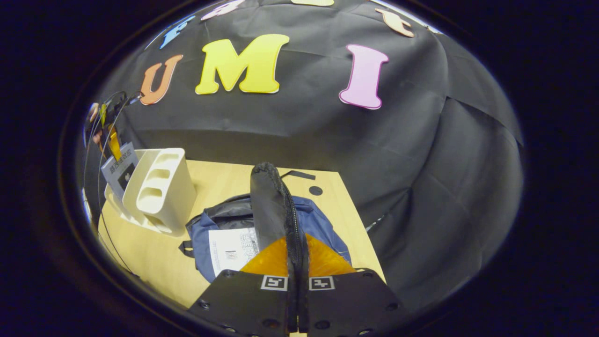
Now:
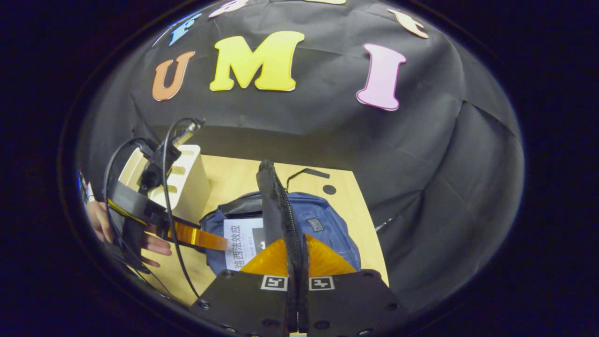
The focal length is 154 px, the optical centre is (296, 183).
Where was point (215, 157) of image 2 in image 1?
[200, 162]
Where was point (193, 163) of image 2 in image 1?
[177, 166]
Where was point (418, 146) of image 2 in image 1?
[403, 143]
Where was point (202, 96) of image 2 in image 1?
[187, 99]
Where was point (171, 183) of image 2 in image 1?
[155, 186]
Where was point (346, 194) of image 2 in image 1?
[332, 195]
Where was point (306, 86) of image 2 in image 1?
[290, 88]
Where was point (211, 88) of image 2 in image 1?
[197, 91]
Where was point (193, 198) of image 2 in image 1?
[179, 202]
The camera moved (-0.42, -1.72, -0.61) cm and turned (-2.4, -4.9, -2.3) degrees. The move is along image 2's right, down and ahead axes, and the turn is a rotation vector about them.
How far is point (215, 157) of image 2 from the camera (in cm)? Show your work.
Same point in image 1: (200, 162)
Lens distortion: too large to triangulate
Depth ≈ 72.5 cm
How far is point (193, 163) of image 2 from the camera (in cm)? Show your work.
Same point in image 1: (177, 166)
Lens distortion: too large to triangulate
Depth ≈ 38.3 cm
